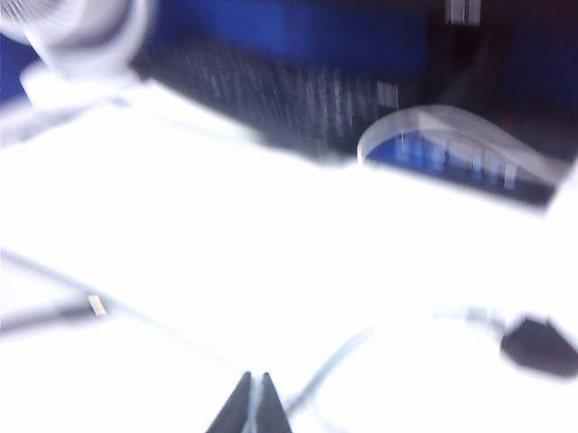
How far back from the lens is the spot at <153, 146>? [centimeters] Use a full sentence. Answer: The camera's distance to the spot at <153, 146> comes out to 47.0 cm.
Tell me how far into the scene the spot at <17, 58> sits, measured from the camera. [centimeters] Use a full sentence. Answer: The spot at <17, 58> is at a depth of 64.3 cm.
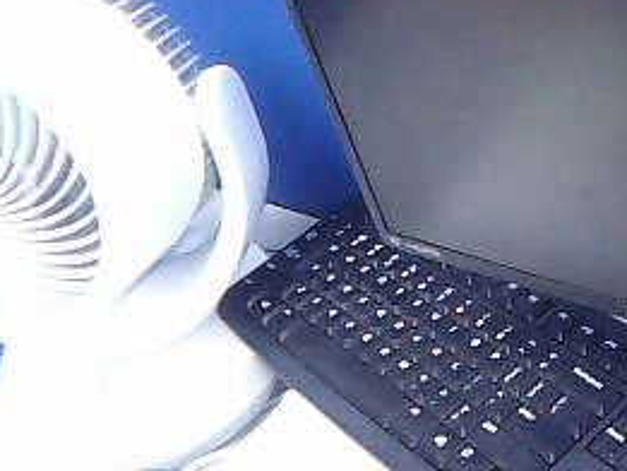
How far back from the lens is the spot at <253, 222>? [centimeters] Use a full sentence. Answer: The camera's distance to the spot at <253, 222> comes out to 71.4 cm.
Tell me how far into the scene the spot at <397, 263> sits, measured from the camera. [centimeters] Use a full sentence. Answer: The spot at <397, 263> is at a depth of 72.1 cm.
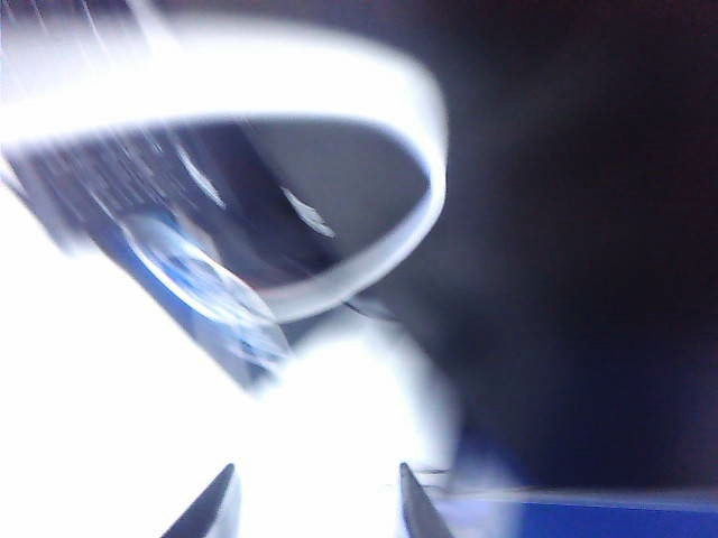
How far back from the lens is the spot at <153, 438>? [centimeters] Use a full sentence. Answer: The camera's distance to the spot at <153, 438> comes out to 39.8 cm.
Tell me how far into the scene the spot at <272, 332> sits, measured from the camera. [centimeters] Use a full sentence. Answer: The spot at <272, 332> is at a depth of 49.0 cm.
